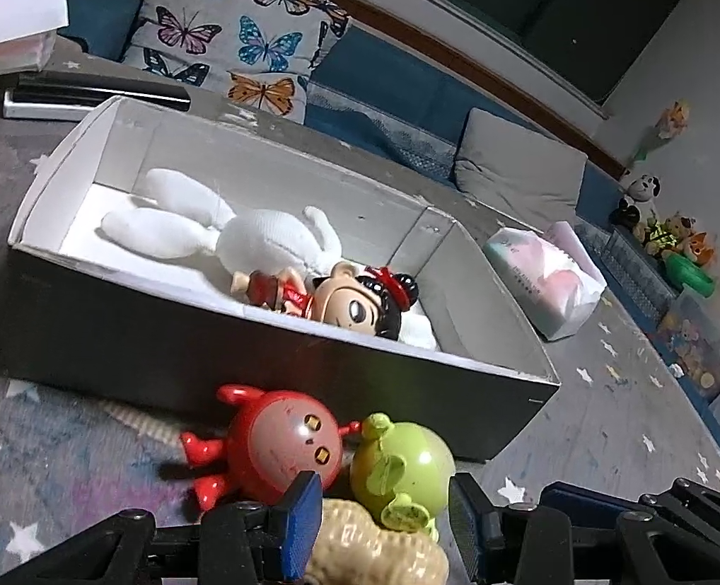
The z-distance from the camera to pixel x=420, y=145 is 6.7 ft.
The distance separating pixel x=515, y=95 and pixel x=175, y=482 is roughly 8.6 ft.
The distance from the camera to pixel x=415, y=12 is 7.6 ft.
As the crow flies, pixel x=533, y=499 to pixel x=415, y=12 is 8.3 ft.
